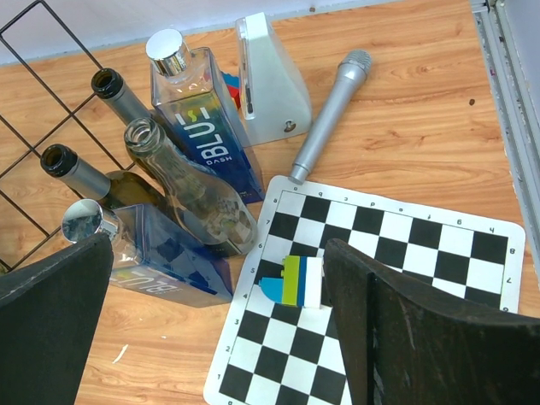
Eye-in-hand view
How far is the bottle at pixel (x=214, y=217) from the end of the gripper fingers (centimetres)? Number only.
Answer: 26.5
